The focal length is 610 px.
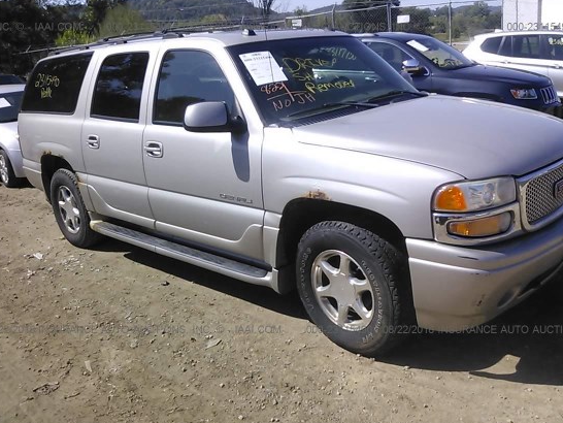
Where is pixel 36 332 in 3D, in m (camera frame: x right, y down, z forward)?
(-1.74, 0.86, 4.36)

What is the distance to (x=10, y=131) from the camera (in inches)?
354

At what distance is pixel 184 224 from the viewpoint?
173 inches

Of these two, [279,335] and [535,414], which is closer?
[535,414]

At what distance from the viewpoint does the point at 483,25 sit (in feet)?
102

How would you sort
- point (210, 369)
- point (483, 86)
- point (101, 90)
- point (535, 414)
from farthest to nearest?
point (483, 86) → point (101, 90) → point (210, 369) → point (535, 414)

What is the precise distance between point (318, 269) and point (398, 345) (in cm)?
64

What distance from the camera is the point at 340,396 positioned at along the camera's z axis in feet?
10.7

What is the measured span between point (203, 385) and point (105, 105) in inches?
99.8

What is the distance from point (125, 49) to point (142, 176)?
1074mm

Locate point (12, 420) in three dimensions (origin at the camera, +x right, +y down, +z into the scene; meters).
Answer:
(-1.47, 1.14, 3.37)

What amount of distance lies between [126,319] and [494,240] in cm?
268

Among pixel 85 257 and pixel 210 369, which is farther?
pixel 85 257

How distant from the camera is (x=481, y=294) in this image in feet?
9.76

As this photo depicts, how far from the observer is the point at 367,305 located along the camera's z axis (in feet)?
11.6

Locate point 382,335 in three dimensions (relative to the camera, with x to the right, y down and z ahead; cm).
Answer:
(57, 70, 340)

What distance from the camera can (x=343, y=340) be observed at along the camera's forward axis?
363 cm

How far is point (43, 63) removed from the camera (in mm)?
5919

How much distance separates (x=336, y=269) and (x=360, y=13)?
26.6 meters

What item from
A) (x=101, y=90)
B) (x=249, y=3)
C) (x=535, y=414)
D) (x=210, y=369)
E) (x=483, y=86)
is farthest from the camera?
(x=249, y=3)

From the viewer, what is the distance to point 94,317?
450 centimetres

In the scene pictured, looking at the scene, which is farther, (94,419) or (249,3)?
(249,3)

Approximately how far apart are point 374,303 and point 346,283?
0.72ft
